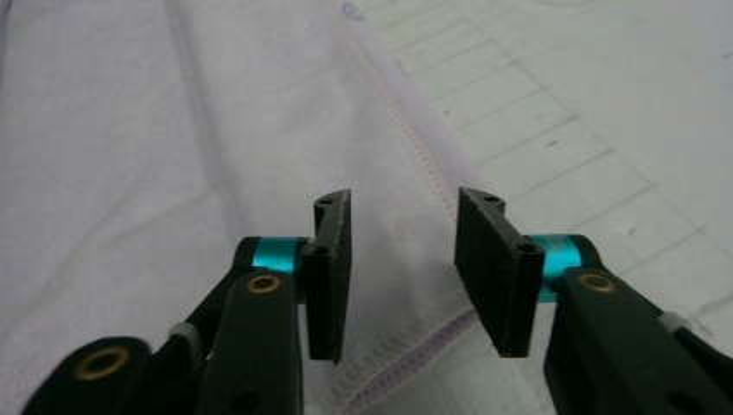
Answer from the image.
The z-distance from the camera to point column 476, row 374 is 11.0 cm.
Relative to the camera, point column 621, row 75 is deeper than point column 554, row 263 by 8.1 cm.
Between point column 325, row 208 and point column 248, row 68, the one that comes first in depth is point column 325, row 208.
